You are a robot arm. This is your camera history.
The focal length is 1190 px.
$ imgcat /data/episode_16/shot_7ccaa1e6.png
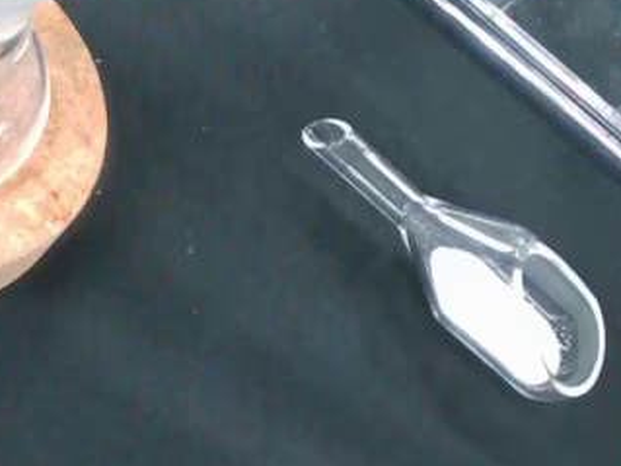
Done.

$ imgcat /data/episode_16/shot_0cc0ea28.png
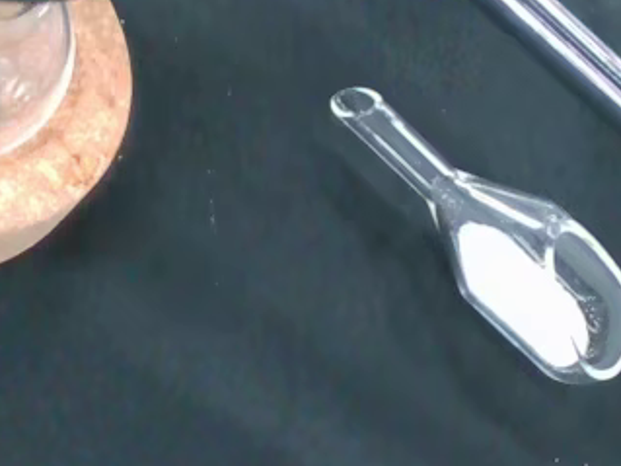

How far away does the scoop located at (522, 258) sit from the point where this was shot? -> About 32.1 cm.
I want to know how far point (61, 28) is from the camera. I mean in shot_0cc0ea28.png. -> Roughly 23.9 cm from the viewpoint.
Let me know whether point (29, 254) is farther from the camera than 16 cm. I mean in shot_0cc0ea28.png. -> Yes.
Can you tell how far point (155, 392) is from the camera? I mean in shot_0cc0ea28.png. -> 27.2 cm, roughly.
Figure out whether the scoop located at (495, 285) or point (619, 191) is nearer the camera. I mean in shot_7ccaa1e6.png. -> The scoop located at (495, 285) is closer.
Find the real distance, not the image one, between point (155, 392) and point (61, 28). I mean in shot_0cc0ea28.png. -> roughly 8.4 cm
